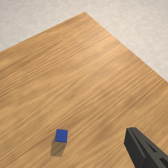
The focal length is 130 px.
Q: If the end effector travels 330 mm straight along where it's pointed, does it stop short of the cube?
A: nope
